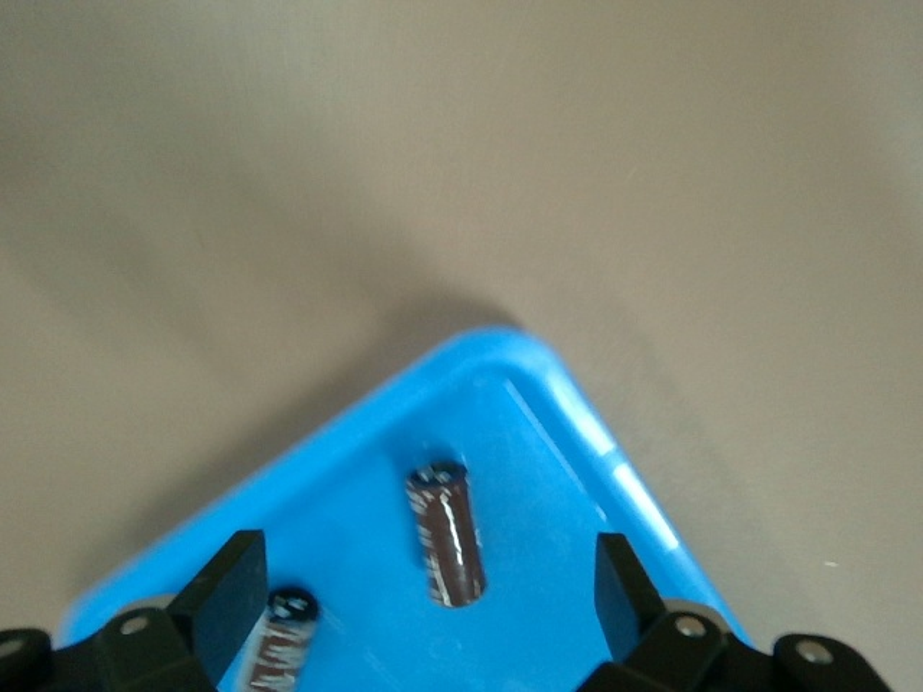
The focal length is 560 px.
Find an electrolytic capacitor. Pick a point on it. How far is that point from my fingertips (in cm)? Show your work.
Where the fingertips would meet: pixel (431, 563), depth ≈ 16.4 cm
Electrolytic capacitor: pixel (437, 486), depth ≈ 24.5 cm
Ahead = object depth − fingertip depth = 24.5 − 16.4 = 8.1 cm
Right of the fingertips ≈ -0.2 cm
Down from the fingertips ≈ -0.3 cm
Distance = √(ahead² + right² + down²) = √(8.1² + (-0.2)² + (-0.3)²) = 8.1 cm
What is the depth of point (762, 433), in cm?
28.1
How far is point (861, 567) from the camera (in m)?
0.301
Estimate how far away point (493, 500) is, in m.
0.273
